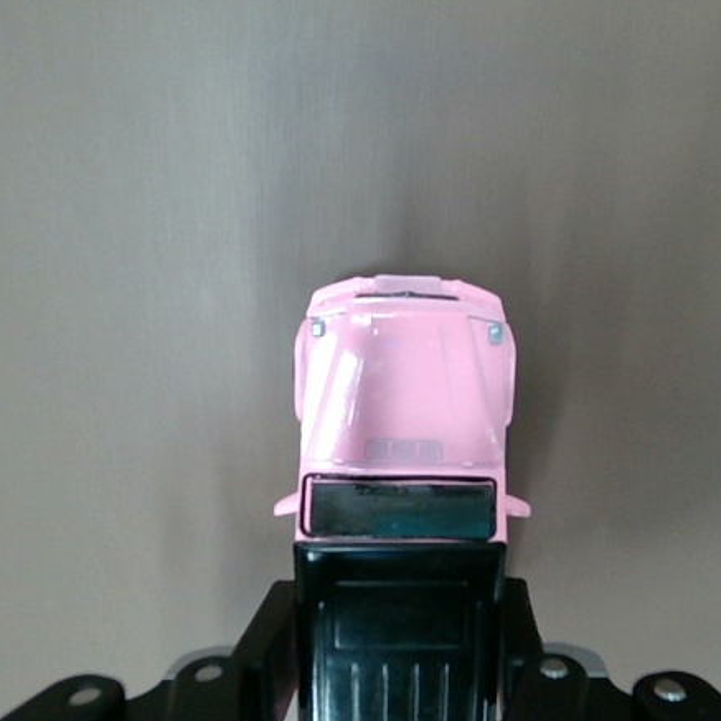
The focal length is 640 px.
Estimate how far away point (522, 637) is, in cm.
12.9
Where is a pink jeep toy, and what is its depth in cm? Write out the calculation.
Position in the image: (405, 358)
Edge pixels: (401, 276), (401, 538)
Apparent size = 538 - 276 = 262 px
Real size ~ 5.6 cm
Distance from the camera = focal length * real size / apparent size = 640 * 5.6 / 262 = 13.7 cm
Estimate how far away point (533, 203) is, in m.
0.161
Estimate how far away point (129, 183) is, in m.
0.155
